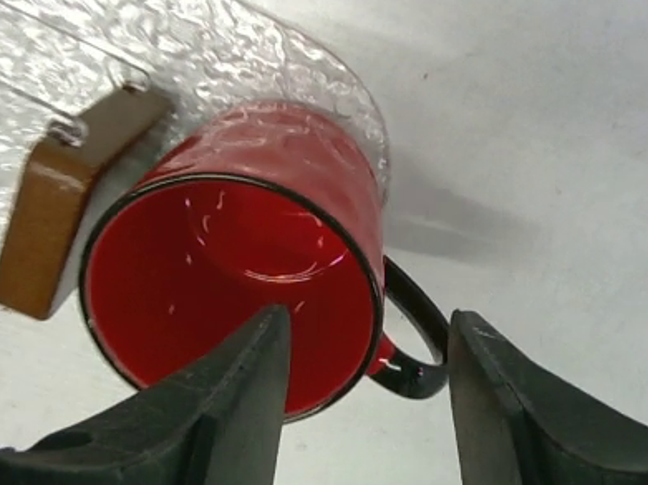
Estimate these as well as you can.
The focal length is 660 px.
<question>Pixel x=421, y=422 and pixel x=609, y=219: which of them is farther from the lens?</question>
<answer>Pixel x=421, y=422</answer>
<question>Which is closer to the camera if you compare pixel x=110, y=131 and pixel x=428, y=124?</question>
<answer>Pixel x=110, y=131</answer>
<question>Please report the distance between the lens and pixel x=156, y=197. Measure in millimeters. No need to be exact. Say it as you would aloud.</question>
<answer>Two hundred thirty-one millimetres</answer>
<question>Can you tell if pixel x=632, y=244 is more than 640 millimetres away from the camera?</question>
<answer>Nope</answer>
